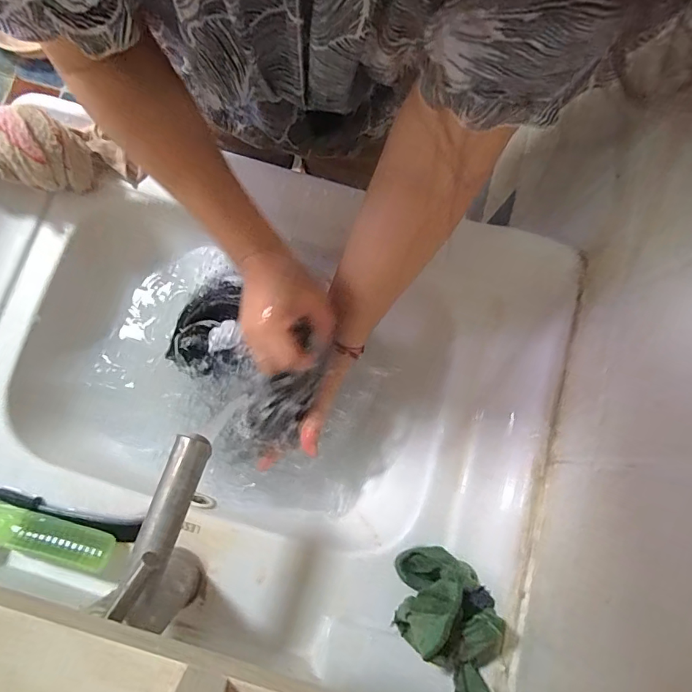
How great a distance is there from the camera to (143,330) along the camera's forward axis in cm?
52.0

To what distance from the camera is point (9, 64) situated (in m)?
1.289

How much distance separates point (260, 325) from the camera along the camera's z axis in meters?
0.395

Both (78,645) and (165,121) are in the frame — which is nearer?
(78,645)

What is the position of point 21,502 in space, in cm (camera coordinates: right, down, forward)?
(-30.5, 14.7, 39.4)

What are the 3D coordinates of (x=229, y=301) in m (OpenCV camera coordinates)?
(-0.133, -0.048, 0.504)

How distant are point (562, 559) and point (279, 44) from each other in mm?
440

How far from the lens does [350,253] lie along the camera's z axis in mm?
434

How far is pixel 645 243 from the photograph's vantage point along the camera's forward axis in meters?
0.418

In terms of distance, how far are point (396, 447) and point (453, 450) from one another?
0.231 feet

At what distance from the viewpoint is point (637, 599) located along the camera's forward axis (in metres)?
0.295

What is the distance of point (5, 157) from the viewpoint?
39.6cm

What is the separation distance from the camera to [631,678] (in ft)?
0.915

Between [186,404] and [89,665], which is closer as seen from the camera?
[89,665]

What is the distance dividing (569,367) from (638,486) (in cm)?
14.7

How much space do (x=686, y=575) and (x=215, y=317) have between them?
430mm

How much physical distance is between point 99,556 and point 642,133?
2.035 ft

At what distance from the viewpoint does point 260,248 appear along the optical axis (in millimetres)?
400

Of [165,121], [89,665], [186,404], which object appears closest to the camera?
[89,665]

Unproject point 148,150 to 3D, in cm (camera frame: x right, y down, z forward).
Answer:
(-16.6, -16.1, 37.3)

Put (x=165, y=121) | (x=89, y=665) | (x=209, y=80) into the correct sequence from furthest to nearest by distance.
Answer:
1. (x=165, y=121)
2. (x=209, y=80)
3. (x=89, y=665)

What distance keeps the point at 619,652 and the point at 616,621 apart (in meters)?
0.018

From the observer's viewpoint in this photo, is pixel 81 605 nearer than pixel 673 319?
No
